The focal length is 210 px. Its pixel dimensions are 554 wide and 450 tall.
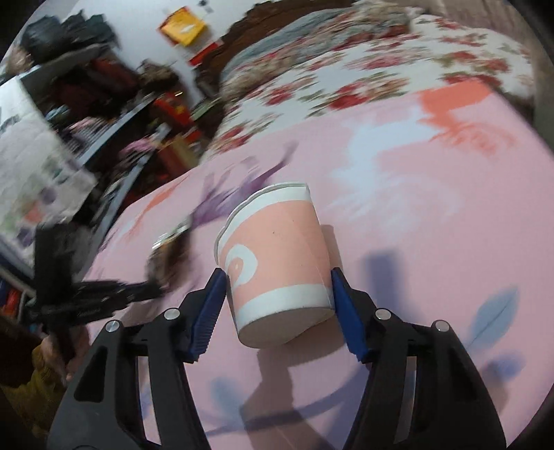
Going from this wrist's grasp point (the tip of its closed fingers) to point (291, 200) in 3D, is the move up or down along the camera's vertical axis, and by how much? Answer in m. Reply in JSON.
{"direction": "up", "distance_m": 0.050}

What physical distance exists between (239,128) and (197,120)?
132.3cm

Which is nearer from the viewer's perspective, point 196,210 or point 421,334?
point 421,334

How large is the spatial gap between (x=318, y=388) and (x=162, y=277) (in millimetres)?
198

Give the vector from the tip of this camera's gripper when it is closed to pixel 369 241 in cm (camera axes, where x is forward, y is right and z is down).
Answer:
(1.0, 6.4, -2.4)

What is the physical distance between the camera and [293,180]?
22.7 centimetres

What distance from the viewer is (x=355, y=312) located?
0.254ft

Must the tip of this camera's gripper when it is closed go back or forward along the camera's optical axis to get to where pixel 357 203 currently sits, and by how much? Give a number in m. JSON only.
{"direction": "forward", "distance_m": 0.035}

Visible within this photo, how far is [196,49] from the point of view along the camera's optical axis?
1488 millimetres

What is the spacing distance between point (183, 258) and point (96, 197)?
1326 mm

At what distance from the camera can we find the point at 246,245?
0.114 meters

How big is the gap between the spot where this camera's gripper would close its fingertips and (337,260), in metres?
0.045

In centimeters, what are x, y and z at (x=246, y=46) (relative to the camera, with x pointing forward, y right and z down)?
(147.9, -28.7, -164.9)

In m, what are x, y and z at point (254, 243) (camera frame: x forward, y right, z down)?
(0.112, -0.012, 0.011)

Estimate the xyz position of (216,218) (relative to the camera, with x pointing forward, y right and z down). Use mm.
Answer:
(258, -74, -5)

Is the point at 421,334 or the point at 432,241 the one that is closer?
the point at 421,334

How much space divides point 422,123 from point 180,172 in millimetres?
1719

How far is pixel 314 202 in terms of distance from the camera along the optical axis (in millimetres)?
190

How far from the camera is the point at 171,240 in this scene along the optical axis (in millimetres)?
244

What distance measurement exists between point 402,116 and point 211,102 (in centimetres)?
187.2

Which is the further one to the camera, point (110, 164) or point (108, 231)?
point (110, 164)

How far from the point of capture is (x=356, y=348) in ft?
0.225

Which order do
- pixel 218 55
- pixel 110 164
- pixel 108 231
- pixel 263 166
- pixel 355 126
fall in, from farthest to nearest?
1. pixel 218 55
2. pixel 110 164
3. pixel 108 231
4. pixel 263 166
5. pixel 355 126

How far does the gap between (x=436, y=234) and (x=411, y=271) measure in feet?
0.105

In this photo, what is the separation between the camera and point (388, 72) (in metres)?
0.427

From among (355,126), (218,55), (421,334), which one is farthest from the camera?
(218,55)

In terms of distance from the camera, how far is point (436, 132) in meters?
0.161
